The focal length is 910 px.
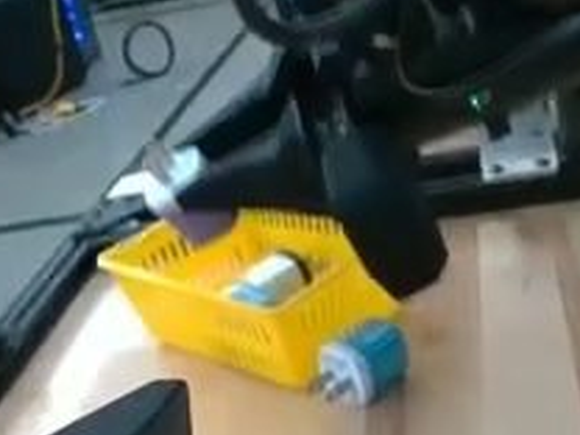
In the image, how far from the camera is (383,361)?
16.80 inches

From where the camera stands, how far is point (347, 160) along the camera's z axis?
334 millimetres

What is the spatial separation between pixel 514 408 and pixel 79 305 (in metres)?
0.311

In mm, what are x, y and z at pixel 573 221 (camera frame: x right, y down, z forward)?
(174, 3, 540)

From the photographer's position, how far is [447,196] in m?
0.585

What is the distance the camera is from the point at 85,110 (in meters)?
4.466

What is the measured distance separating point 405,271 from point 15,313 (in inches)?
12.59

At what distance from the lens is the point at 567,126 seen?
0.569 metres

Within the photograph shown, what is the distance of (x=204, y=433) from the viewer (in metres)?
0.440

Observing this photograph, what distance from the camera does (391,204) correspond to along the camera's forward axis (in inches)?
12.83

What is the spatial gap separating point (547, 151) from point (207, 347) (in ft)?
0.859

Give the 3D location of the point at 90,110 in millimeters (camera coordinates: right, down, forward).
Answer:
(-938, -509, 4449)

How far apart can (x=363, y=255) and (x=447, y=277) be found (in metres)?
0.195

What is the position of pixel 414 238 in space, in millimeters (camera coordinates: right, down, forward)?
(47, 8, 333)

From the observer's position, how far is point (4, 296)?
9.275 feet

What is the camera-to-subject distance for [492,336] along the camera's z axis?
0.453 metres
